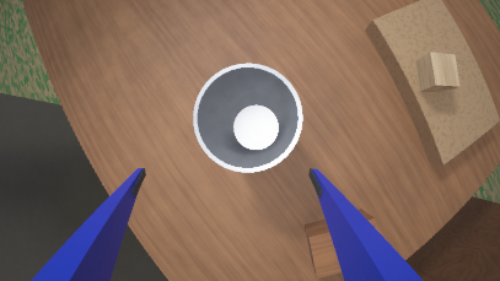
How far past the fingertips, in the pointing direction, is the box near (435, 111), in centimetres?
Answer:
Around 9.2 centimetres to go.
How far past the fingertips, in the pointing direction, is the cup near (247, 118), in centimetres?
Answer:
Around 14.4 centimetres to go.
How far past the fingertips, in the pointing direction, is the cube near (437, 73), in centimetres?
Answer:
Around 8.0 centimetres to go.
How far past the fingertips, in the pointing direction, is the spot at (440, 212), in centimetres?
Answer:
Around 6.1 centimetres to go.
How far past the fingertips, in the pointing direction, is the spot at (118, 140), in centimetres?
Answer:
Around 16.0 centimetres to go.
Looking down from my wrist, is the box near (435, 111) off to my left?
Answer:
no
